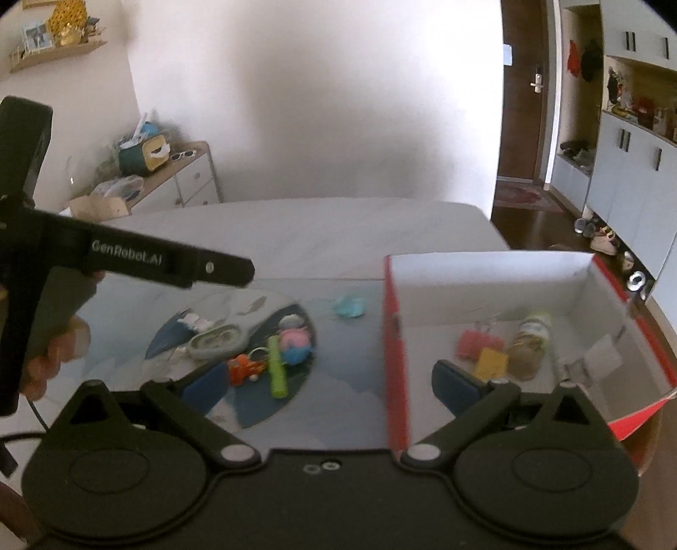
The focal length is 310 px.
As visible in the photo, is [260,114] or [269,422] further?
[260,114]

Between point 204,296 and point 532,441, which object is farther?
point 204,296

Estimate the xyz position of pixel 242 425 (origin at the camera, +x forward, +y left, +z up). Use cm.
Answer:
(30.3, 9.4, -14.0)

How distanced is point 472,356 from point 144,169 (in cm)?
123.0

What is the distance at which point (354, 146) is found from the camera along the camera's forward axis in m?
1.213

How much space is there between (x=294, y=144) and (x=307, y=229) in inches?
32.02

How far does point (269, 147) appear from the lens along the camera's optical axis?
1246mm

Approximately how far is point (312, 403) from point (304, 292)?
18.6 centimetres

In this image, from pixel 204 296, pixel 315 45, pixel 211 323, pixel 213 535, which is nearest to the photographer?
pixel 213 535

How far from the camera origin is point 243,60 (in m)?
0.990

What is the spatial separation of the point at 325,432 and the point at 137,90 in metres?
1.616

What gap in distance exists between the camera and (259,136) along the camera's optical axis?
1.216m

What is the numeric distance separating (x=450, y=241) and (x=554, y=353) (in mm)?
277

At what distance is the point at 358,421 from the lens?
0.301m

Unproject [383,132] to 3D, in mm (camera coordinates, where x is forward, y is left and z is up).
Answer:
(1161, -207, 651)

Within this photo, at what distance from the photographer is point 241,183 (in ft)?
4.501

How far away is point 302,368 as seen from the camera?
0.357 m

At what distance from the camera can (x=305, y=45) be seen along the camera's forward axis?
945 millimetres

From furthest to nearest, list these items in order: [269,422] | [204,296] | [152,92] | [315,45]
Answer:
[152,92]
[315,45]
[204,296]
[269,422]

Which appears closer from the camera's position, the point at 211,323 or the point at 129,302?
the point at 211,323

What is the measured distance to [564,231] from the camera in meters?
1.902

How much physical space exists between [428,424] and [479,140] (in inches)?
49.03

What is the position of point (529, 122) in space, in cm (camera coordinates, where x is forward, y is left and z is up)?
(217.2, -180.9, 155.9)
